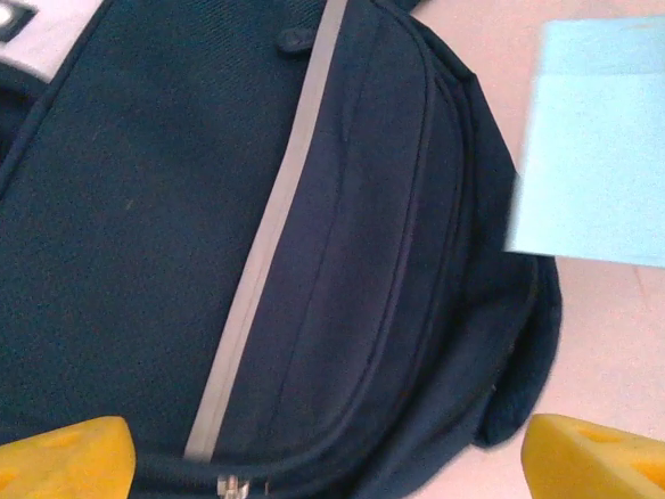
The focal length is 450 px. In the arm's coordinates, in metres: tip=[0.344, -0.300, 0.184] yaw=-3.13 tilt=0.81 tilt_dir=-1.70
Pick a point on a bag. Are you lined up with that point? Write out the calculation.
Bag: pixel (247, 261)
Where the gripper would land if lowered straight down: (299, 437)
Error right in the image ≈ -0.021 m
Error up in the image ≈ 0.063 m
Image right, in the arm's axes = (cos(yaw), sin(yaw)) = (cos(-3.13), sin(-3.13)) = (-1.000, -0.012)
Image up, in the arm's axes = (-sin(yaw), cos(yaw)) = (0.012, -1.000)
Move = error right × image right + error up × image up = -0.021 × (-1.000, -0.012) + 0.063 × (0.012, -1.000) = (0.022, -0.063) m
Target = tip + move = (0.344, -0.300) + (0.022, -0.063) = (0.366, -0.363) m
Distance to move = √(0.022² + (-0.063)²) = 0.067 m
Lined up (within 0.02 m)? 0.067 ≥ 0.02, so no
